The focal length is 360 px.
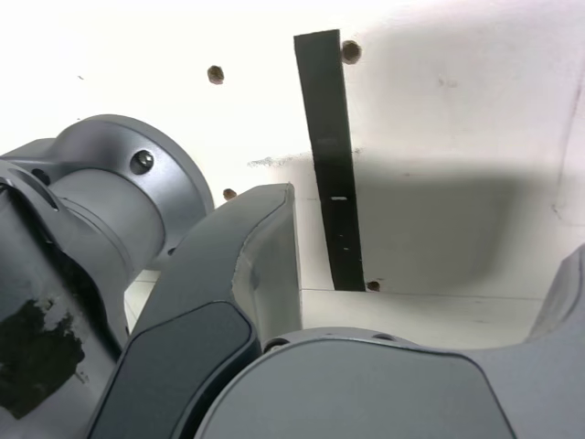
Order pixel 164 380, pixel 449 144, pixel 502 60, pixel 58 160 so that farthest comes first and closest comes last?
pixel 58 160 → pixel 449 144 → pixel 502 60 → pixel 164 380

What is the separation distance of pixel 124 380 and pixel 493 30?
0.539ft

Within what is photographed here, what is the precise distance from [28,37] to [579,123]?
0.261 m

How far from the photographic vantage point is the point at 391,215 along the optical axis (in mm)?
190

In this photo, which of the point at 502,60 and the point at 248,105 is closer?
the point at 502,60

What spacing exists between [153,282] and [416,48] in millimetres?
231

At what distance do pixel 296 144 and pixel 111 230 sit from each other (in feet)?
0.326

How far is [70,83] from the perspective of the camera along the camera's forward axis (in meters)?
0.190

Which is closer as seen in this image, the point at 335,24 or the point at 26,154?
the point at 335,24

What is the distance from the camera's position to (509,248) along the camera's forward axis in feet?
0.607

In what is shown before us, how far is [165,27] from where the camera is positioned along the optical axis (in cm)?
16.3

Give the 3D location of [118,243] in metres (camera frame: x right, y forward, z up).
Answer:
(-0.083, 0.172, -0.012)

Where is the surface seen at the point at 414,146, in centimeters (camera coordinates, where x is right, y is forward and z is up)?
(5.9, 16.7, 3.4)

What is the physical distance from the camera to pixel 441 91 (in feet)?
0.497

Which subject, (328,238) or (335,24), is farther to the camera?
(328,238)

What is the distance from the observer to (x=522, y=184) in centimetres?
16.5

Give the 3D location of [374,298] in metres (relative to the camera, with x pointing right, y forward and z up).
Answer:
(0.054, 0.227, -0.050)

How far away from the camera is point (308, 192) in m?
0.194

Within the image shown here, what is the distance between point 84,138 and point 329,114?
0.131 m

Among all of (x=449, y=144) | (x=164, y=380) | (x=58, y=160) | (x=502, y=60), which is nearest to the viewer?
(x=164, y=380)

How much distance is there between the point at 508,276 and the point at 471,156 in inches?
3.04

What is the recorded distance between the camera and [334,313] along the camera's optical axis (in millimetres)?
243

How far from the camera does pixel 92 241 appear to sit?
0.160m
